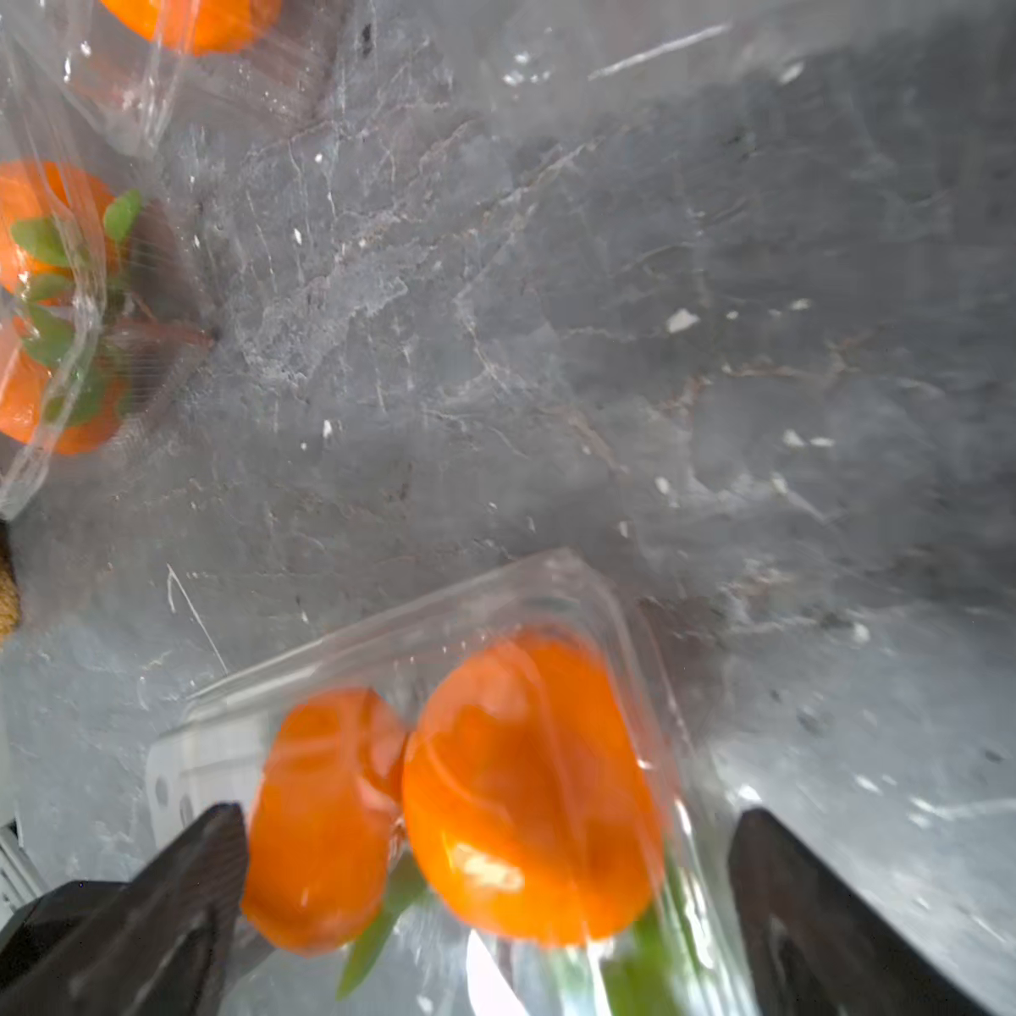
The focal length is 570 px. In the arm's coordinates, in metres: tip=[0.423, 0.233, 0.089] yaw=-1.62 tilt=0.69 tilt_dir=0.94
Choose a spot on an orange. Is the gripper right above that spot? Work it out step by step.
Orange: at (533, 819)
Where the gripper would land: (654, 684)
Offset right in the picture ≈ -0.007 m
Offset up in the picture ≈ -0.012 m
Picture right, in the arm's axes = (cos(yaw), sin(yaw)) = (cos(-1.62), sin(-1.62)) = (-0.049, -0.999)
Picture up, in the arm's axes = (-sin(yaw), cos(yaw)) = (0.999, -0.049)
Move = offset right × picture right + offset up × picture up = -0.007 × (-0.049, -0.999) + (-0.012) × (0.999, -0.049) = (-0.012, 0.008) m
Goal = tip + move = (0.423, 0.233) + (-0.012, 0.008) = (0.411, 0.241) m
Length of the move = √((-0.012)² + 0.008²) = 0.014 m
Lined up (within 0.02 m)? 0.014 < 0.02, so yes
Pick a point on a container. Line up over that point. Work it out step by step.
Container: at (499, 735)
Where the gripper would land: (654, 684)
Offset right in the picture ≈ -0.019 m
Offset up in the picture ≈ 0.000 m
Picture right, in the arm's axes = (cos(yaw), sin(yaw)) = (cos(-1.62), sin(-1.62)) = (-0.049, -0.999)
Picture up, in the arm's axes = (-sin(yaw), cos(yaw)) = (0.999, -0.049)
Move = offset right × picture right + offset up × picture up = -0.019 × (-0.049, -0.999) + 0.000 × (0.999, -0.049) = (0.001, 0.019) m
Goal = tip + move = (0.423, 0.233) + (0.001, 0.019) = (0.424, 0.252) m
Length of the move = √(0.001² + 0.019²) = 0.019 m
Lined up before the move (within 0.02 m)? 0.019 < 0.02, so yes
